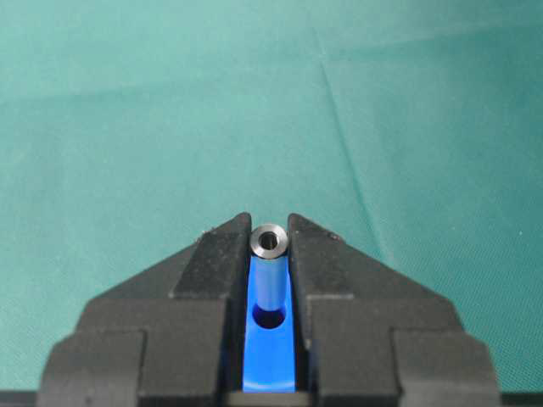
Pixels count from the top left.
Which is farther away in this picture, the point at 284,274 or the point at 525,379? the point at 525,379
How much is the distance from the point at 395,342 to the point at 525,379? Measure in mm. 201 mm
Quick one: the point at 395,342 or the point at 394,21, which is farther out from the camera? the point at 394,21
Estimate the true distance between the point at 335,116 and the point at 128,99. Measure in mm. 122 mm
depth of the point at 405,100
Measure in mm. 325 mm
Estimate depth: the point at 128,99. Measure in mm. 326 mm
